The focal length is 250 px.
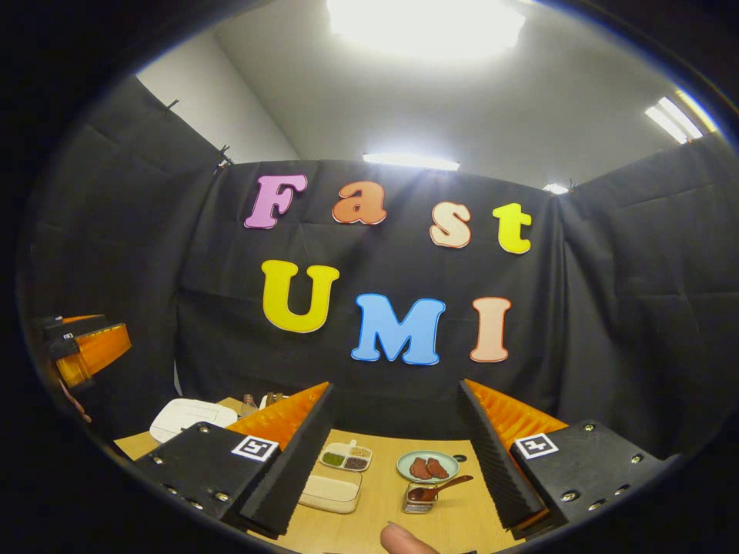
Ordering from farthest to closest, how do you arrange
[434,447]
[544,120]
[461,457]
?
[544,120] > [434,447] > [461,457]

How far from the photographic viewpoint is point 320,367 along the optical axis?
926 mm

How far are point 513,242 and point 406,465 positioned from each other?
112.9 cm

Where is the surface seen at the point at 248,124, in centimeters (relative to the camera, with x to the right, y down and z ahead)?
(-129.7, -175.5, 181.1)

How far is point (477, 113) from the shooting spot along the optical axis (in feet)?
5.803

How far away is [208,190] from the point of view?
1013 millimetres

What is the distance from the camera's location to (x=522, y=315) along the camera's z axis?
2.952 feet

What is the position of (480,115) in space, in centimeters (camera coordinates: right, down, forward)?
(104.6, -187.5, 177.3)

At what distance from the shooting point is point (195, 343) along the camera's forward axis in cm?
90.7

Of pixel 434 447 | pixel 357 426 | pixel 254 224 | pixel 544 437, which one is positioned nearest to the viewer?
pixel 544 437

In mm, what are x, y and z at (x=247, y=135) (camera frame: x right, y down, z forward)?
(-1305, -1632, 1899)

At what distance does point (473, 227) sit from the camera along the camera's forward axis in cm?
103.1

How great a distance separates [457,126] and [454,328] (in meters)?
2.443

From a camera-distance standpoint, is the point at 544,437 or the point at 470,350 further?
the point at 470,350

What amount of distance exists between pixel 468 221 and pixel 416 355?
0.712m

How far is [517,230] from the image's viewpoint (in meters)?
1.007

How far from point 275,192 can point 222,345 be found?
2.682 feet

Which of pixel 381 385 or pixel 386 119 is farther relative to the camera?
pixel 386 119

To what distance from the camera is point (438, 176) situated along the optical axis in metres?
1.094

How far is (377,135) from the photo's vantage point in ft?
8.101

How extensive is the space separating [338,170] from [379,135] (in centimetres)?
191.3

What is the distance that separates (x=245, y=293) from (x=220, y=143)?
1.848 m

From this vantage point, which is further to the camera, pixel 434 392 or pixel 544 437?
pixel 434 392
